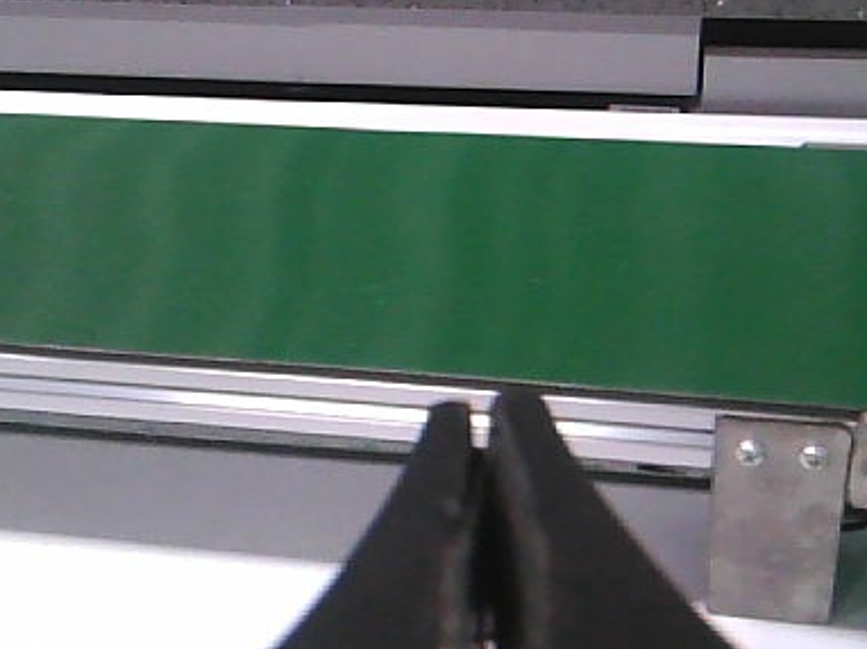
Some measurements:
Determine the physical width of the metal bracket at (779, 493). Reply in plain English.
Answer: I'd say 0.03 metres.
